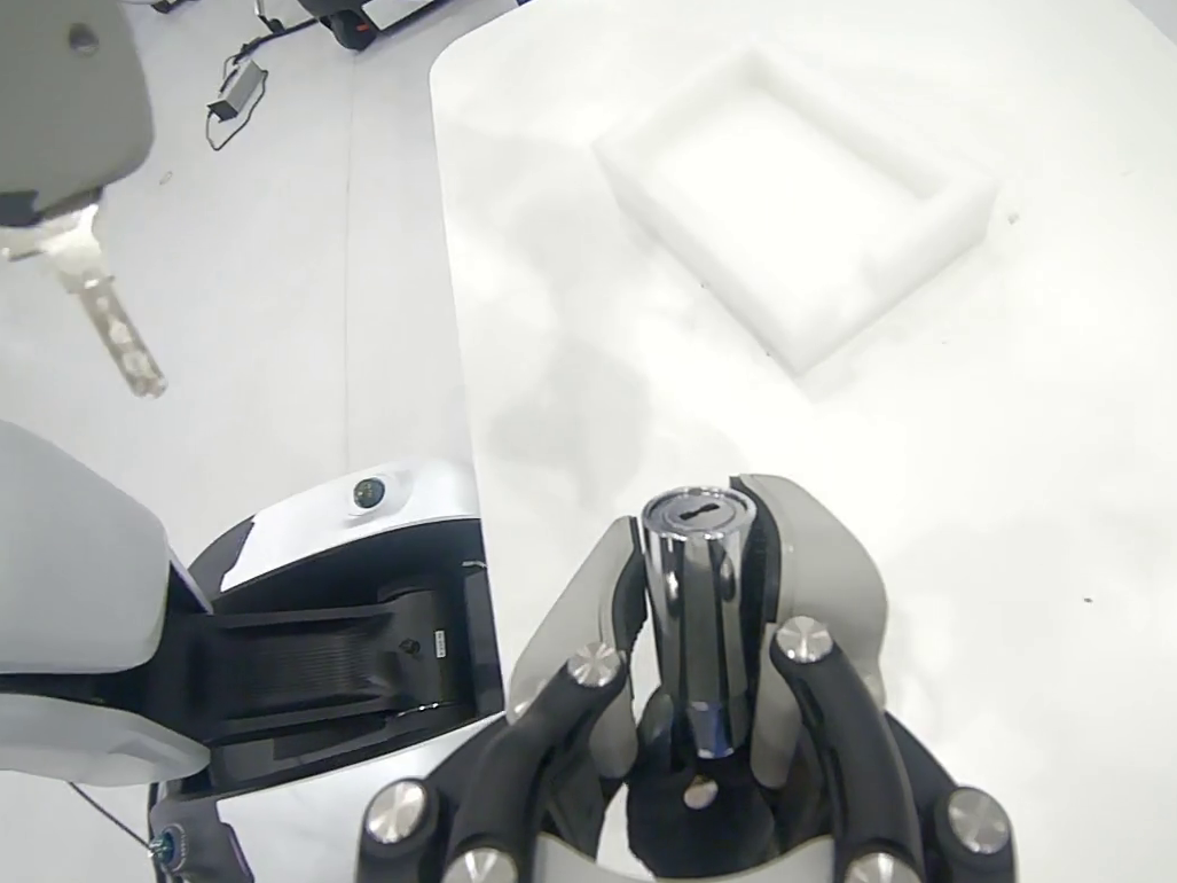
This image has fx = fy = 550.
Operator: What's the distance from my viewpoint to the chrome lock cylinder in metres?
Robot: 0.103
Operator: Range to the white foam tray in metres?
Robot: 0.385
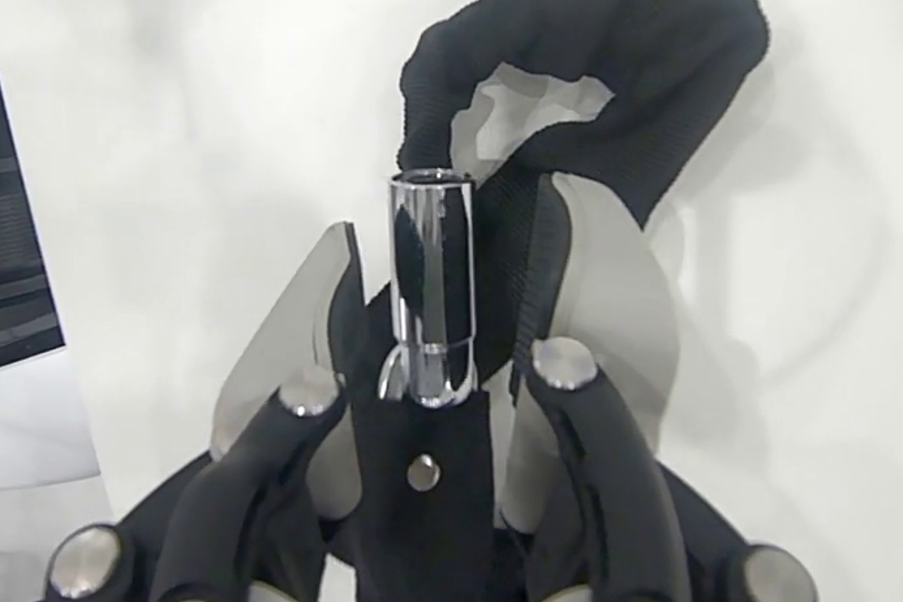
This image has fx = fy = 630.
Operator: What's the distance from my viewpoint to the chrome cylinder in metres?
Robot: 0.107
